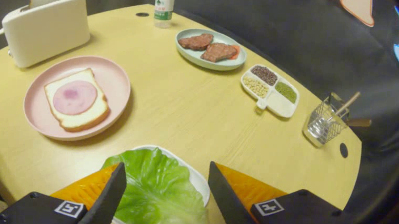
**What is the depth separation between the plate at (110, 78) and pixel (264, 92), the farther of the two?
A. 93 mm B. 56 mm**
A

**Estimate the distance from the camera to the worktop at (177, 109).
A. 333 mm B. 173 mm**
A

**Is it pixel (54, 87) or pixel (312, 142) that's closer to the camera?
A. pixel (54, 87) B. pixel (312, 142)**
A

